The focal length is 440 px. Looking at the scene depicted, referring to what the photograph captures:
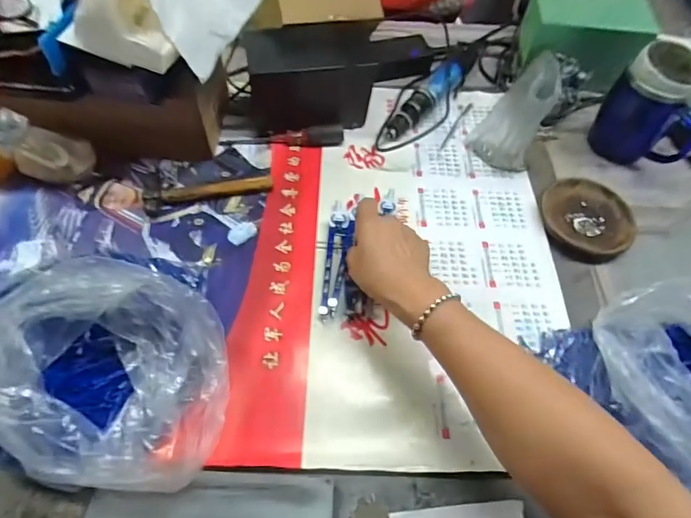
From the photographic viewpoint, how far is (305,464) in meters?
0.381

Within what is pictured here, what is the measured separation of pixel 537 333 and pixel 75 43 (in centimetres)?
54.8

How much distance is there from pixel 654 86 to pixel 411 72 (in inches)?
13.25

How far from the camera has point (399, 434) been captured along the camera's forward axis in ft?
1.321

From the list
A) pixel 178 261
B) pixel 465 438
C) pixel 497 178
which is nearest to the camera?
pixel 465 438

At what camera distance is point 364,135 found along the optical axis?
0.620 metres

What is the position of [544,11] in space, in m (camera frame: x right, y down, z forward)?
(0.280, -0.350, 0.619)

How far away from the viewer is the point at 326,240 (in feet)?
1.696

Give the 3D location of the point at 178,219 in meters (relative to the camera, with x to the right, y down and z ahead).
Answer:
(-0.202, -0.048, 0.529)

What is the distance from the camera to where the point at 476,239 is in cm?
53.1

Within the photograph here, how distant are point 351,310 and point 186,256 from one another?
0.649 feet

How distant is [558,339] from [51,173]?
60.0 centimetres

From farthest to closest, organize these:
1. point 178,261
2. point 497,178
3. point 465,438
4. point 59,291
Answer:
point 497,178
point 178,261
point 465,438
point 59,291

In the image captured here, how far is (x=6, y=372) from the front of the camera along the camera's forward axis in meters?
0.330

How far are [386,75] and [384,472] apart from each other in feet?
1.873

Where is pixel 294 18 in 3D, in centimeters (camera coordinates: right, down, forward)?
(-6.7, -31.7, 57.7)

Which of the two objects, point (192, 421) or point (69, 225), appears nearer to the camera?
point (192, 421)

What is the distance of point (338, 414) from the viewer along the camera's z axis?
0.412 meters

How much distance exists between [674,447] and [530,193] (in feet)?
1.079

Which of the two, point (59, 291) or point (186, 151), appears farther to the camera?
point (186, 151)

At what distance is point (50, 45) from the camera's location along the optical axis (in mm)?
435

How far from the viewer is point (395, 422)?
410mm

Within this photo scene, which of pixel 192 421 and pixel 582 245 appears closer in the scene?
pixel 192 421
